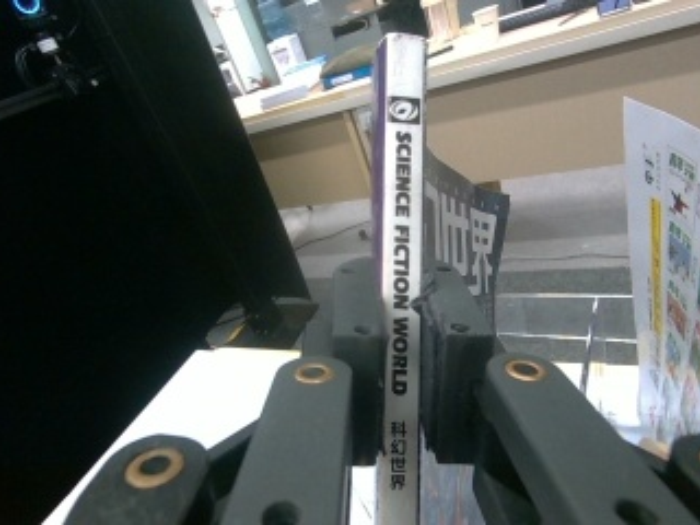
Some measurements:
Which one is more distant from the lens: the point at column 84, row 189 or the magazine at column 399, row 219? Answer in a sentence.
Between the magazine at column 399, row 219 and the point at column 84, row 189, the one that lies farther from the camera is the point at column 84, row 189.
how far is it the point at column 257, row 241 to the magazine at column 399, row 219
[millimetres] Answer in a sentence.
Taking depth into account, the point at column 257, row 241 and the magazine at column 399, row 219 are 1569 millimetres apart.
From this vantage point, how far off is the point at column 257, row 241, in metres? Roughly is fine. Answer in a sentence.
The range from the camera to the point at column 257, row 241 is 1.62 metres.
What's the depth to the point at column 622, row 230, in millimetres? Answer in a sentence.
The point at column 622, row 230 appears at a camera distance of 1689 millimetres.
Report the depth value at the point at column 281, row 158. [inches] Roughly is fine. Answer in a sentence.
The camera is separated from the point at column 281, row 158 by 74 inches.
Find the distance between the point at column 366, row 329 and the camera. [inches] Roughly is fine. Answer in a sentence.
The estimated depth of the point at column 366, row 329 from the camera is 3 inches.
